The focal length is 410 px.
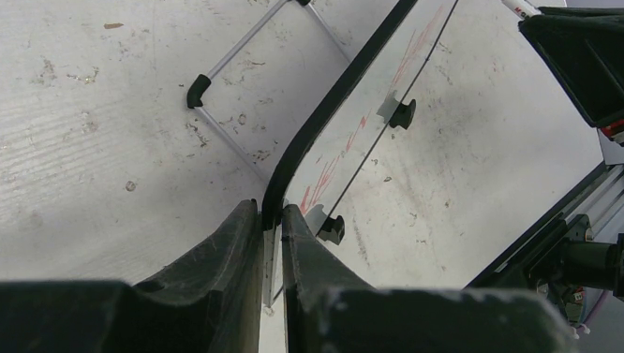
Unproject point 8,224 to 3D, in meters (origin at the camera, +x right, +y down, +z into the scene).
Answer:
(-0.177, 0.028, 0.223)

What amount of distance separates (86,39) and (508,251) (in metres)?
0.519

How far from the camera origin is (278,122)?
33.9 cm

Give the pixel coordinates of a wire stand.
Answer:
(243, 40)

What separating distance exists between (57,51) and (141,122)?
0.067 m

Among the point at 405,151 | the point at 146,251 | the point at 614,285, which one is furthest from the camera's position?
the point at 614,285

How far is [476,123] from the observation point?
1.663ft

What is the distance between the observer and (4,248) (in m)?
0.221

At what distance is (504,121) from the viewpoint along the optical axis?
1.789 feet

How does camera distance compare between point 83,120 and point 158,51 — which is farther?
point 158,51

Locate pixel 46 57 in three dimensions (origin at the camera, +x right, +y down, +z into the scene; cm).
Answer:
(-16.7, -7.5, 23.9)

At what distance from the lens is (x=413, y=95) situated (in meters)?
0.441

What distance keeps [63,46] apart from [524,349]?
293mm

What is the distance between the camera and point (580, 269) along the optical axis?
1.828 feet

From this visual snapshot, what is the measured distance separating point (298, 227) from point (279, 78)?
250 millimetres

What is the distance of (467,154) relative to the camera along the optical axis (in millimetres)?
492

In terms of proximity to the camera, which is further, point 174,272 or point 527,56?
point 527,56

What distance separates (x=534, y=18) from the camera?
0.875 feet
